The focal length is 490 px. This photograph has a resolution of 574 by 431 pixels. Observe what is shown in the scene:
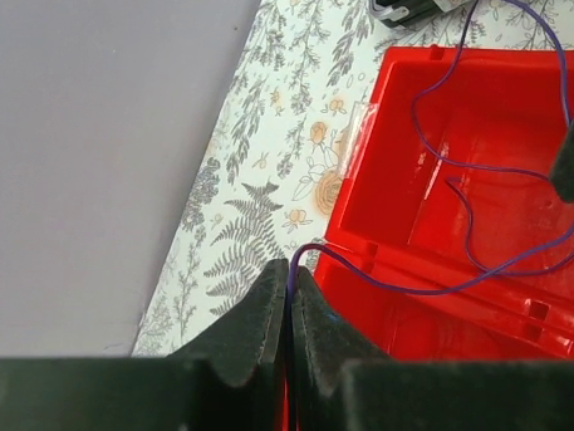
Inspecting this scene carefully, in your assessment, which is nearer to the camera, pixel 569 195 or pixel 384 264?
pixel 569 195

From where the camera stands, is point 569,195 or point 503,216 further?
point 503,216

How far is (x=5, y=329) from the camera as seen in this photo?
0.437 meters

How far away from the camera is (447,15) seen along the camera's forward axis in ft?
1.154

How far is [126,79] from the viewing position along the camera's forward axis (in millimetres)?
442

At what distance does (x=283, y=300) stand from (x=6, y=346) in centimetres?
43.0

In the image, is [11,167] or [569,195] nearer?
[569,195]

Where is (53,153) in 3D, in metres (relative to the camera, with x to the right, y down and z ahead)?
(-0.198, -0.052, 0.418)

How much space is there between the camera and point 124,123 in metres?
0.455

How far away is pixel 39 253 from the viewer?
43.6 centimetres

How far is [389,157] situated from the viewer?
11.58 inches

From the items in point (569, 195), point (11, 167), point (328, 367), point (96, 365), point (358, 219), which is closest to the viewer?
point (96, 365)

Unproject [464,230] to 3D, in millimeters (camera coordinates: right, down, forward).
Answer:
(113, 10, 312)

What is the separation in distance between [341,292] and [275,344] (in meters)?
0.206

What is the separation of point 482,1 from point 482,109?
9.5 centimetres

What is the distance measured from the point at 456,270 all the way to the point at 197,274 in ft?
1.006

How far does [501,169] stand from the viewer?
0.994ft

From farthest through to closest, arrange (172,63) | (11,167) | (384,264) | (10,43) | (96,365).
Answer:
(172,63) → (11,167) → (10,43) → (384,264) → (96,365)

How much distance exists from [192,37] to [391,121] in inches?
10.55

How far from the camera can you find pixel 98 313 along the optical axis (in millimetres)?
498

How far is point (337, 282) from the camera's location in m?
0.283

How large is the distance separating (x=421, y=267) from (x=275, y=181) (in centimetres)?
21.7

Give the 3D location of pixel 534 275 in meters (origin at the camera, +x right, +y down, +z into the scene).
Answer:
(0.142, 0.034, 0.279)
